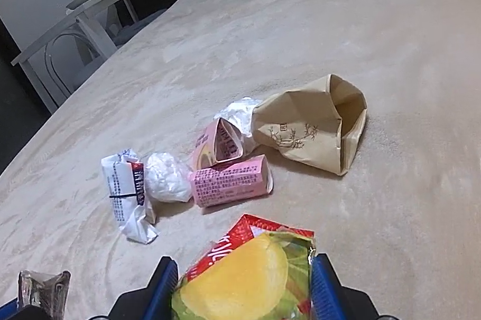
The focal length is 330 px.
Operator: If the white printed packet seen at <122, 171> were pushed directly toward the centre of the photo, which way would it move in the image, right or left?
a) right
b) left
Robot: a)
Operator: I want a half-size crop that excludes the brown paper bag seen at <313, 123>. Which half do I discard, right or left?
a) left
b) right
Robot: b)
